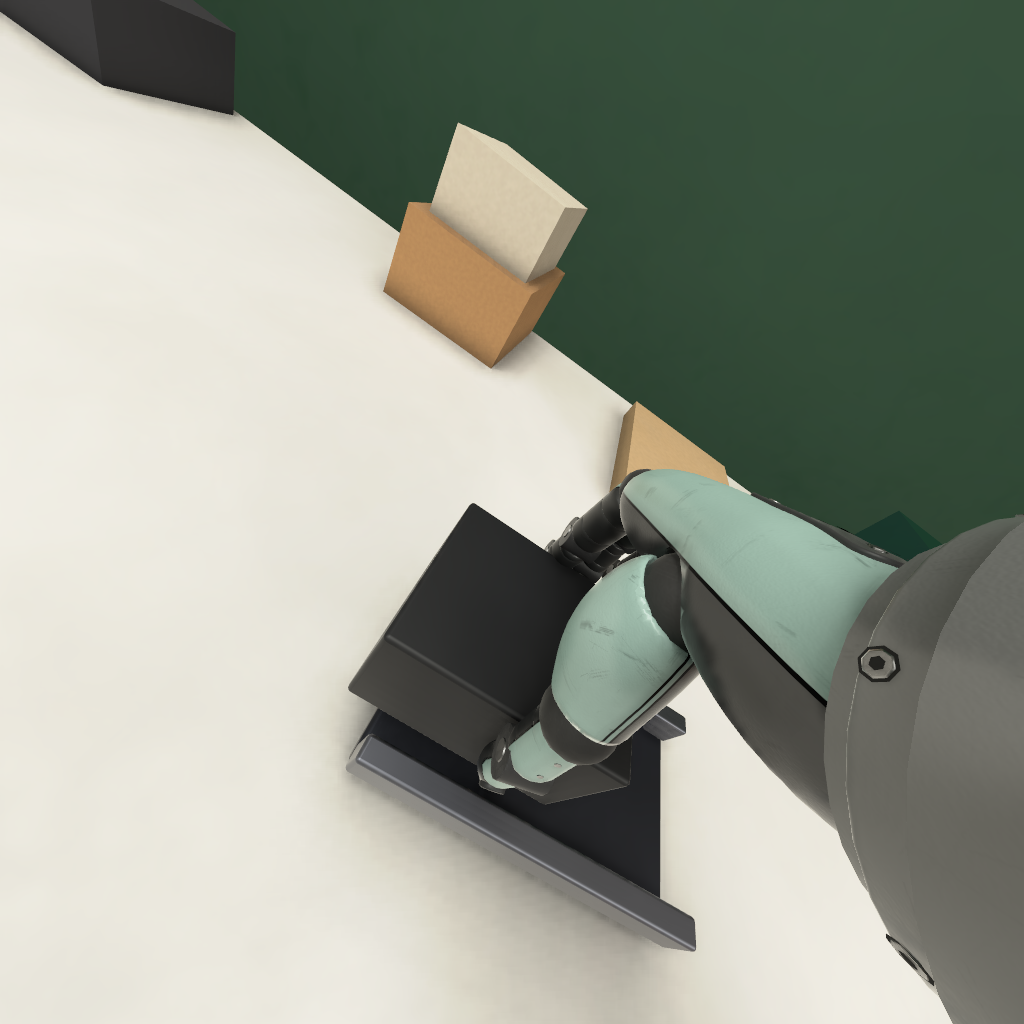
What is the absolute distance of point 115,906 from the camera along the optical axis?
0.129 meters

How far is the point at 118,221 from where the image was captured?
0.327 meters

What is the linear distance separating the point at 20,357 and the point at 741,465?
123.9 centimetres

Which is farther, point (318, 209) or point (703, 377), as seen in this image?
point (703, 377)

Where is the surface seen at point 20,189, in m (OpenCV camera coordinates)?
(-0.370, -0.243, 0.295)

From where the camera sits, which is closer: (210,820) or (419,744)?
(210,820)

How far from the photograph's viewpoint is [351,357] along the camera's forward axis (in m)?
0.371

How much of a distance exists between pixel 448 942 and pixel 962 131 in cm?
121.2

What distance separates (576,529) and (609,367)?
3.160ft

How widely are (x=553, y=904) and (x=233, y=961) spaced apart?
0.435 feet

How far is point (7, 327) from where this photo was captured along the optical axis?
227 mm

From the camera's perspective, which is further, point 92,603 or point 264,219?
point 264,219

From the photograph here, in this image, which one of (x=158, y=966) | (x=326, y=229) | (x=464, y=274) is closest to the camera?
(x=158, y=966)

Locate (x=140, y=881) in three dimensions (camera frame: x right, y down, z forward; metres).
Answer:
(-0.128, 0.127, 0.135)

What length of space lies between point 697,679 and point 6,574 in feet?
1.400

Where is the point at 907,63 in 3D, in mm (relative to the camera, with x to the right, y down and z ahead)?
(628, -712, 622)

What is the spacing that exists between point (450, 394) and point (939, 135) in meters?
0.956

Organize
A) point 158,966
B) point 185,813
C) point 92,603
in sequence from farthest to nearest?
point 92,603 → point 185,813 → point 158,966

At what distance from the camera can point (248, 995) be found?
0.132 metres

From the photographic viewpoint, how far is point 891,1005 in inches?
9.60

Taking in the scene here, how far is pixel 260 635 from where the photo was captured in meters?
0.197

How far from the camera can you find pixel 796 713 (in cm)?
5.2

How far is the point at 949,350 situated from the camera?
0.807 m
